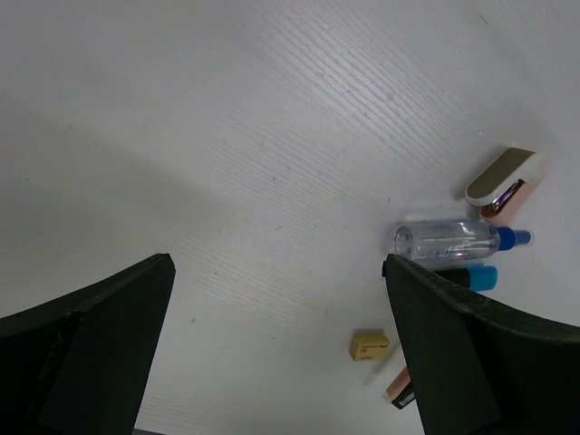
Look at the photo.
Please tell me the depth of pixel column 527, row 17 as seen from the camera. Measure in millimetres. Close to 264 mm.
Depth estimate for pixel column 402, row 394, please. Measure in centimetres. I'd say 36.2 cm.
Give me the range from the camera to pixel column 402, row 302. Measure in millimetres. The depth is 130 mm.
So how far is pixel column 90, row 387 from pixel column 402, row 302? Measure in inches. Around 4.0 in.
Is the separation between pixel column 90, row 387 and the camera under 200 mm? Yes.
